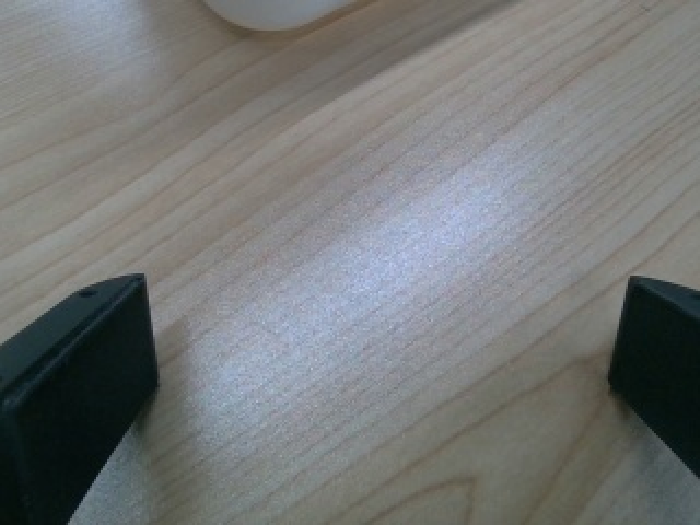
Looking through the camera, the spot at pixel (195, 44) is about 14.1 cm away.
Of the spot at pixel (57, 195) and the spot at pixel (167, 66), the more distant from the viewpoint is the spot at pixel (167, 66).
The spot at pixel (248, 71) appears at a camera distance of 13.6 cm.
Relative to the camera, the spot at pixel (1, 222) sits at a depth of 11.3 cm.
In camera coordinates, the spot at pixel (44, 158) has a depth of 12.2 cm.
